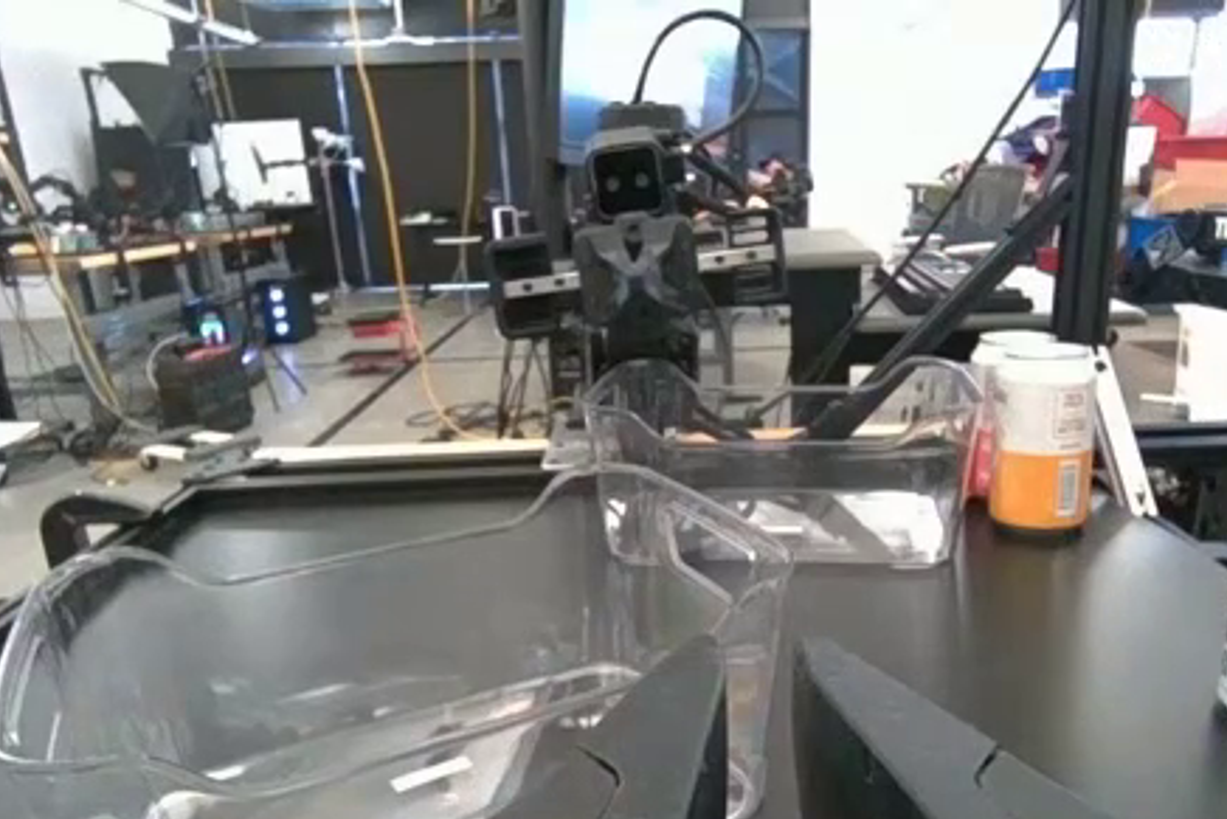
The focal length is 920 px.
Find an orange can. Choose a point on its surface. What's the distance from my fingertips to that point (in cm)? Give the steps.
Where the fingertips would meet: pixel (773, 674), depth ~ 11.0 cm
Orange can: pixel (1039, 395), depth ~ 59.6 cm
Ahead = object depth - fingertip depth = 59.6 - 11.0 = 48.6 cm
Right of the fingertips ~ 22.0 cm
Down from the fingertips ~ -9.7 cm
Straight-line distance = sqrt(ahead**2 + right**2 + down**2) = sqrt(48.6**2 + 22.0**2 + (-9.7)**2) = 54.2 cm
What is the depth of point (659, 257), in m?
0.535
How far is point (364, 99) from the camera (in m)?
4.130
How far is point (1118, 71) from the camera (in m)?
0.683
